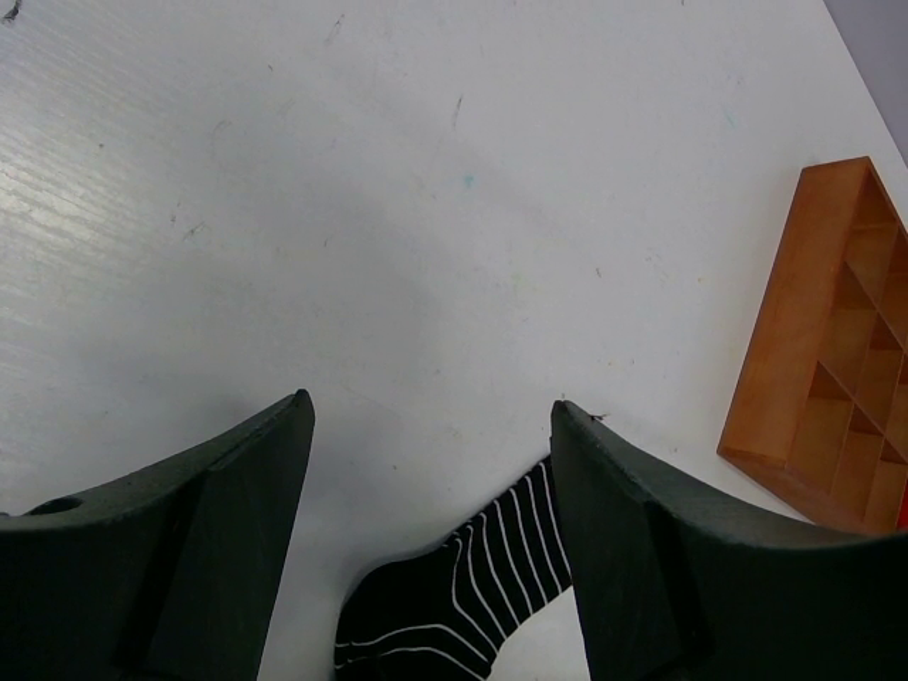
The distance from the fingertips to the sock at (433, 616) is 16.4 centimeters.
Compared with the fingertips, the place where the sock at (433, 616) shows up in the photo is lower.
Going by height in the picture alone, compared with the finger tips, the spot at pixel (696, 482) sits lower.
